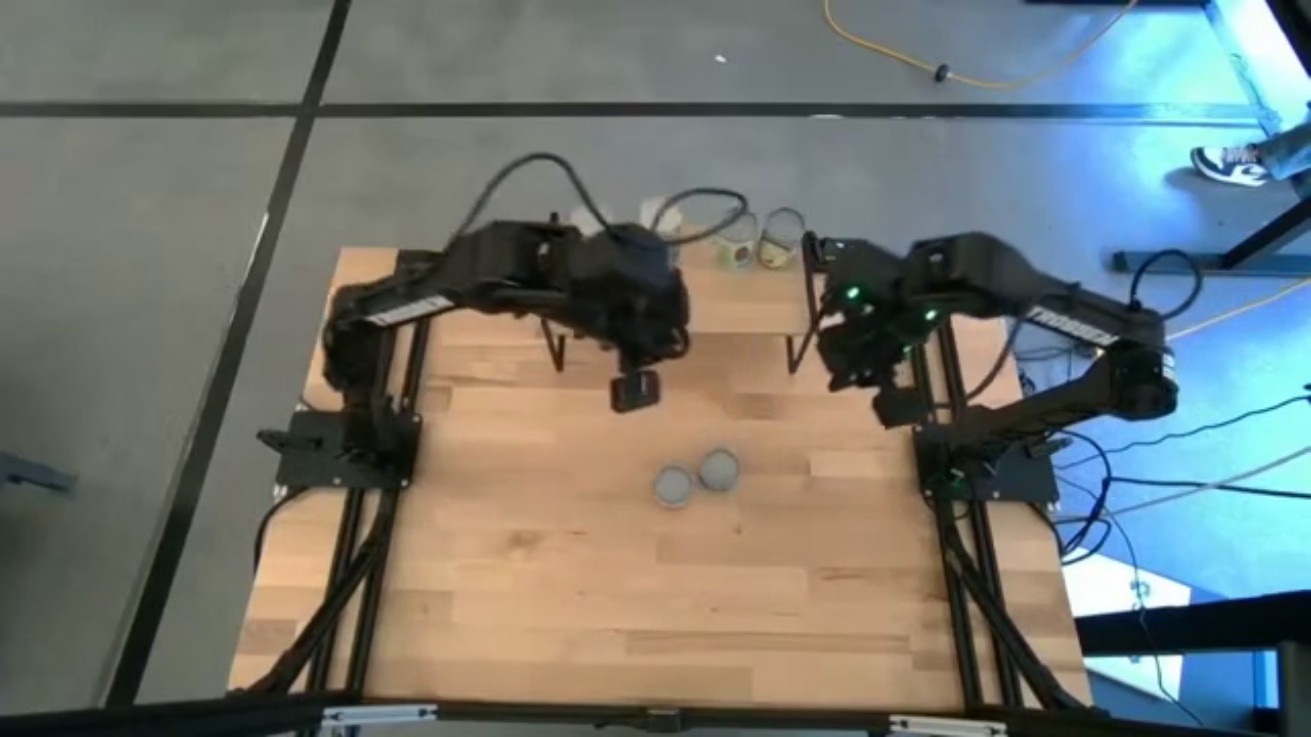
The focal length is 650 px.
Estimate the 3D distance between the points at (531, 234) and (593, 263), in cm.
6.1
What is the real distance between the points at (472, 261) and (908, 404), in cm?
48.5
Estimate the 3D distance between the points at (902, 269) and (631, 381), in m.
0.293
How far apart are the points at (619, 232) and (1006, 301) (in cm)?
36.6
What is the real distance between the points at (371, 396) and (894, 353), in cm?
61.1
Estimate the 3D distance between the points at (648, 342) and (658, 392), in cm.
5.5
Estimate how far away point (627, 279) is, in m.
0.561
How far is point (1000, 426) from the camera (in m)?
0.865
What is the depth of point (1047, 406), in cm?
79.6
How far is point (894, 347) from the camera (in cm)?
71.1
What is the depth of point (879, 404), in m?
0.725
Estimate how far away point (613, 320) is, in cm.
63.2
